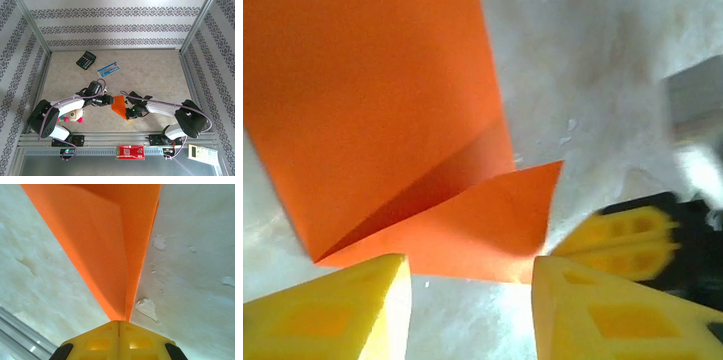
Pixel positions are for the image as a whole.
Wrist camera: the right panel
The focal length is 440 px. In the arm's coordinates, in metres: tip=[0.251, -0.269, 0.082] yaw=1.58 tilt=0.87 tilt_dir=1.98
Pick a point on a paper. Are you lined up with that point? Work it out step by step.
Paper: at (357, 57)
Spot straight below the gripper: (316, 201)
Error right in the image ≈ 0.016 m
Error up in the image ≈ 0.045 m
Image right, in the arm's axes = (cos(yaw), sin(yaw)) = (cos(1.58), sin(1.58)) = (-0.009, 1.000)
Image up, in the arm's axes = (-sin(yaw), cos(yaw)) = (-1.000, -0.009)
Move = error right × image right + error up × image up = 0.016 × (-0.009, 1.000) + 0.045 × (-1.000, -0.009) = (-0.045, 0.016) m
New position = tip + move = (0.251, -0.269) + (-0.045, 0.016) = (0.206, -0.253) m
Length of the move = √((-0.045)² + 0.016²) = 0.048 m
Lined up (within 0.02 m)? 0.048 ≥ 0.02, so no
